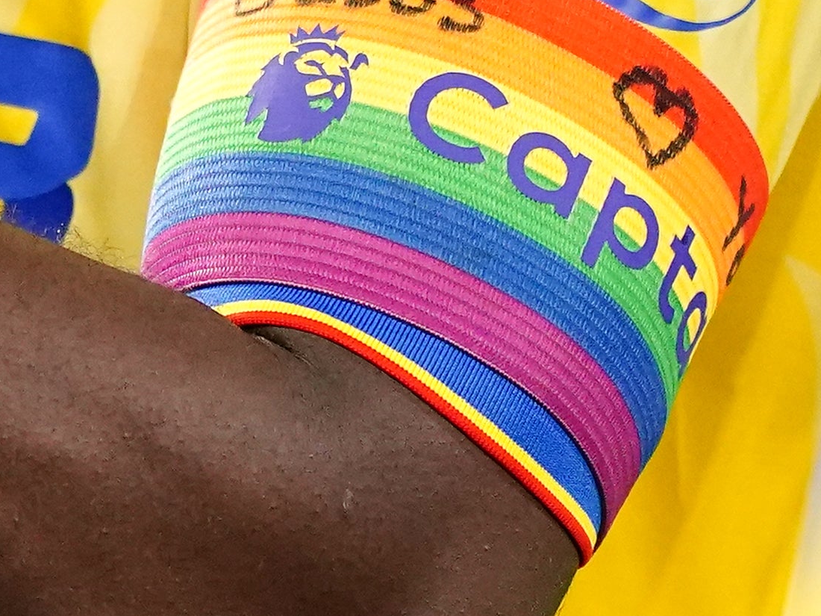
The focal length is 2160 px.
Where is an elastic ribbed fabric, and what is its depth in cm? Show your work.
Pixel: (456, 192)
Opposite edges: (203, 11), (692, 355)
Apparent span = √((692 − 203)² + (355 − 11)²) = 598 px
Physical span ≈ 12.7 cm
Depth = focal length × physical span ÷ apparent span = 2160 × 12.7 ÷ 598 = 45.9 cm
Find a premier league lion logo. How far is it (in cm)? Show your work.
Pixel: (304, 87)
Opposite edges: (261, 140), (343, 33)
Apparent span = √((343 − 261)² + (140 − 33)²) = 135 px
Physical span ≈ 2.9 cm
Depth = focal length × physical span ÷ apparent span = 2160 × 2.9 ÷ 135 = 46.4 cm
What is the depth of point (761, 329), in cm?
62.8
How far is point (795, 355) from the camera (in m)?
0.638
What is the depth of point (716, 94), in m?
0.487
